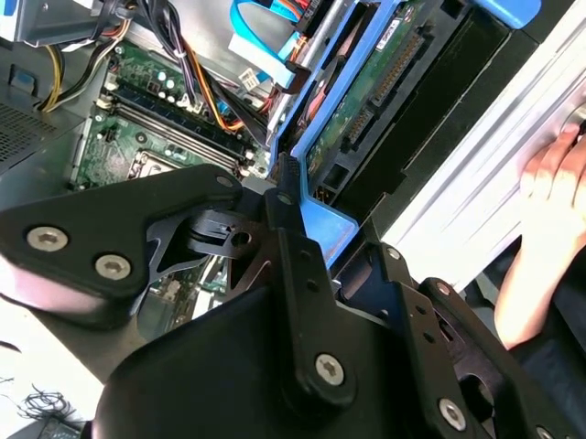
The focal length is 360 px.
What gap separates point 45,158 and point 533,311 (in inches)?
24.62

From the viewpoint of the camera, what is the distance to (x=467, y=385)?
0.098 metres

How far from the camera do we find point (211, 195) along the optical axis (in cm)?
10.0

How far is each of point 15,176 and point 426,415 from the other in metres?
0.332

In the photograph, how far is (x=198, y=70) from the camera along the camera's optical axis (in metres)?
0.291

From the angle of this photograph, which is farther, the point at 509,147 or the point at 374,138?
the point at 509,147

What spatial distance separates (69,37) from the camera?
23.9 cm

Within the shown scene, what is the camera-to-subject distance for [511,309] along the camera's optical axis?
1.770ft

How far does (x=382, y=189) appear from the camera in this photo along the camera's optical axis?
0.445 ft

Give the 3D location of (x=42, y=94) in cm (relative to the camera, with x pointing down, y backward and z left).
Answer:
(-12.3, -35.7, 24.9)

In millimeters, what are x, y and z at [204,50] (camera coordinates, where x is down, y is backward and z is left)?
(-161, -348, 84)

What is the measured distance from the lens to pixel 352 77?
0.422 feet

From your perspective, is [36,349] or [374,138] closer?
[36,349]

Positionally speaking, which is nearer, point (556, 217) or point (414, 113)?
point (414, 113)

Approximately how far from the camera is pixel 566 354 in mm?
525

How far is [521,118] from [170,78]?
14.53 inches

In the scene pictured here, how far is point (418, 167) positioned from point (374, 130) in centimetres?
11.4

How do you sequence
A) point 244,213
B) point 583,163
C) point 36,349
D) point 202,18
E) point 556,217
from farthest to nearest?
1. point 556,217
2. point 583,163
3. point 202,18
4. point 244,213
5. point 36,349

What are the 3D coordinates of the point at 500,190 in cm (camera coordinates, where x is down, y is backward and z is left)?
(-3.2, -43.5, -25.2)

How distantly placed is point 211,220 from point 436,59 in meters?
0.085

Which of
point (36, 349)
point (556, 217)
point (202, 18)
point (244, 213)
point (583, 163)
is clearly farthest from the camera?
point (556, 217)

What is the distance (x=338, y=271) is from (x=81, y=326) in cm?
9.0

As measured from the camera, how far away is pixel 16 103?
33.7 centimetres
